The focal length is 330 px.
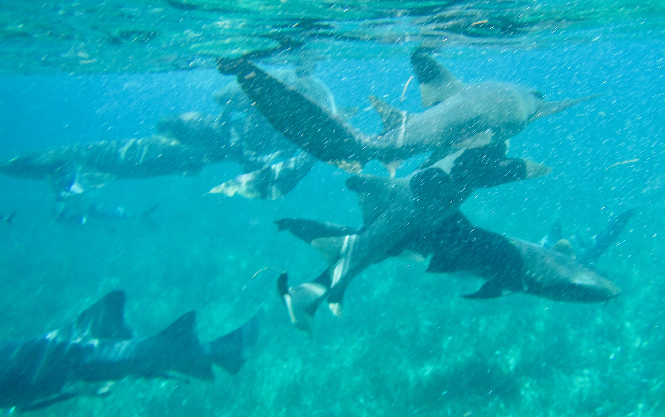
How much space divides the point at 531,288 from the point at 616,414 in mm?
4798

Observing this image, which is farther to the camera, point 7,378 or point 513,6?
point 513,6

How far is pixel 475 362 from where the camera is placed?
9.27 meters

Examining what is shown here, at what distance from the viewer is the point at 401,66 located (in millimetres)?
31828

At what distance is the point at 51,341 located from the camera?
287 inches

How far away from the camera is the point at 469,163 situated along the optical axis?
5.67 m

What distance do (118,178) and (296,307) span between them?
11764mm

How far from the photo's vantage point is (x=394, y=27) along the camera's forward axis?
14102 millimetres

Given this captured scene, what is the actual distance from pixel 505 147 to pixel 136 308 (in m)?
15.7

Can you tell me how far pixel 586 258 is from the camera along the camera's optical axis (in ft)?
33.6

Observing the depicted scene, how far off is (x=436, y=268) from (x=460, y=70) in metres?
34.5

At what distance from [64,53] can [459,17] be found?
2011cm

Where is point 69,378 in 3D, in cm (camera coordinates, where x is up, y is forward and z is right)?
(-368, 722, -569)

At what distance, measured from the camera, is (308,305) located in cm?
561

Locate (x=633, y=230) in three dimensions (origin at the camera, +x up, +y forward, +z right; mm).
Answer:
(-1061, 16328, 14706)

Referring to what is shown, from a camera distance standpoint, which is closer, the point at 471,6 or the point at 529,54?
the point at 471,6

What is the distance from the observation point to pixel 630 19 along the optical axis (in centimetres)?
1658

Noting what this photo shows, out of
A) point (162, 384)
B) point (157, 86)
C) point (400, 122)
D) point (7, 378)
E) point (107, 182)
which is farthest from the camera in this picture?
point (157, 86)

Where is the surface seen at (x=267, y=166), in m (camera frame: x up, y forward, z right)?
(0.95, 7.59, -1.47)

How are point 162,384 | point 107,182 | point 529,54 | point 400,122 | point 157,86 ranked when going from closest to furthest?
point 400,122 → point 162,384 → point 107,182 → point 529,54 → point 157,86

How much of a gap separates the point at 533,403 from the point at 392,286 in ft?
18.2

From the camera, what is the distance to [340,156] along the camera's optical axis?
425cm

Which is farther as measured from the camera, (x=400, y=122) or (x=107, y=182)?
(x=107, y=182)
